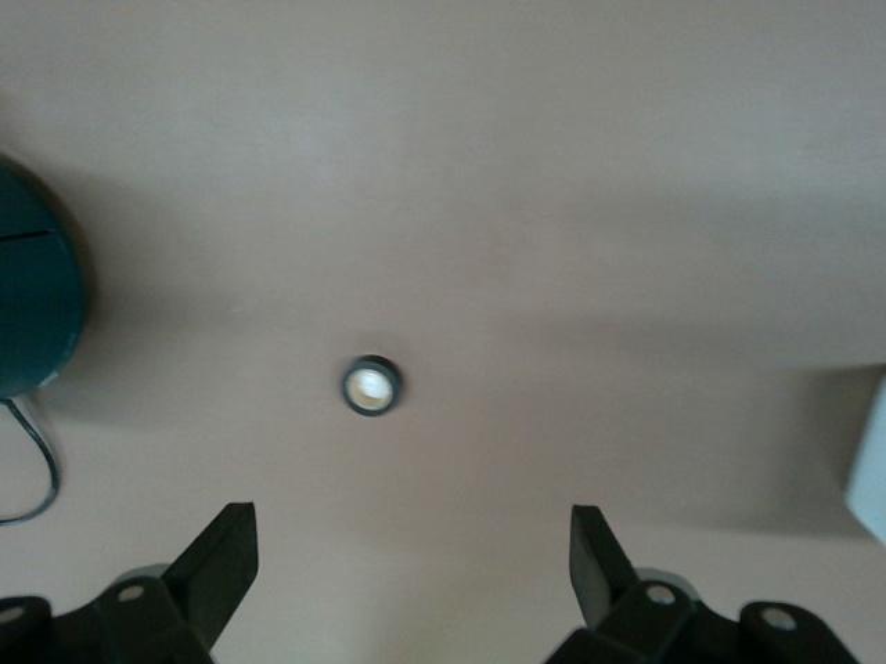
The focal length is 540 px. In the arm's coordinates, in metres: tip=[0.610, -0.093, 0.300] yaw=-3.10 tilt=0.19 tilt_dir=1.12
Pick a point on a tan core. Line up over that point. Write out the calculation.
Tan core: at (371, 386)
Going straight down, the gripper lands at: (466, 319)
Error right in the image ≈ -0.086 m
Error up in the image ≈ -0.059 m
Image right, in the arm's axes = (cos(yaw), sin(yaw)) = (cos(-3.10), sin(-3.10)) = (-0.999, -0.042)
Image up, in the arm's axes = (-sin(yaw), cos(yaw)) = (0.042, -0.999)
Move = error right * image right + error up * image up = -0.086 * (-0.999, -0.042) + (-0.059) * (0.042, -0.999) = (0.083, 0.063) m
Target = tip + move = (0.610, -0.093) + (0.083, 0.063) = (0.693, -0.030) m
Distance to move = sqrt(0.083^2 + 0.063^2) = 0.104 m
Lined up before moving (within 0.02 m)? 0.104 >= 0.02, so no
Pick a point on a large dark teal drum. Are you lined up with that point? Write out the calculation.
Large dark teal drum: at (31, 298)
Going straight down, the gripper lands at: (466, 319)
Error right in the image ≈ -0.343 m
Error up in the image ≈ 0.034 m
Image right, in the arm's axes = (cos(yaw), sin(yaw)) = (cos(-3.10), sin(-3.10)) = (-0.999, -0.042)
Image up, in the arm's axes = (-sin(yaw), cos(yaw)) = (0.042, -0.999)
Move = error right * image right + error up * image up = -0.343 * (-0.999, -0.042) + 0.034 * (0.042, -0.999) = (0.344, -0.020) m
Target = tip + move = (0.610, -0.093) + (0.344, -0.020) = (0.954, -0.113) m
Distance to move = sqrt(0.344^2 + (-0.020)^2) = 0.345 m
Lined up (within 0.02 m)? 0.345 >= 0.02, so no
